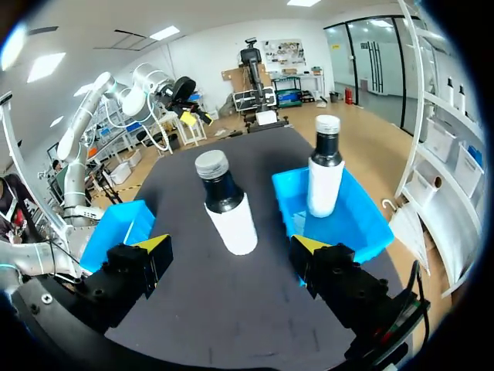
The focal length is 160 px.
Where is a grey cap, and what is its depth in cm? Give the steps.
Pixel: (211, 164)
Opposite edges: (196, 169), (227, 159)
Apparent size = sqrt((227 - 196)**2 + (169 - 159)**2) = 33 px
Real size ~ 3.9 cm
Depth = focal length * real size / apparent size = 160 * 3.9 / 33 = 18.9 cm
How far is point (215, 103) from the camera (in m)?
3.775
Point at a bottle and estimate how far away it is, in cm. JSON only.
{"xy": [326, 164], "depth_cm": 23.4}
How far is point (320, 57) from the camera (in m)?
3.023
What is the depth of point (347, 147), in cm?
177.7
